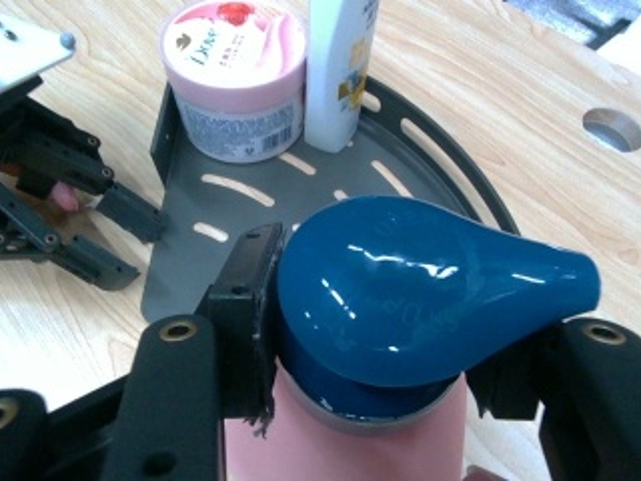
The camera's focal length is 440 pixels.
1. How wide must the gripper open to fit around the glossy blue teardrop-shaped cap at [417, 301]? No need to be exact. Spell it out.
Three centimetres
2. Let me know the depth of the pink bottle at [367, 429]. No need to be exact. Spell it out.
Eight centimetres
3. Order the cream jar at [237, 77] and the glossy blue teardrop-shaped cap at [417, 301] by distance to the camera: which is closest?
The glossy blue teardrop-shaped cap
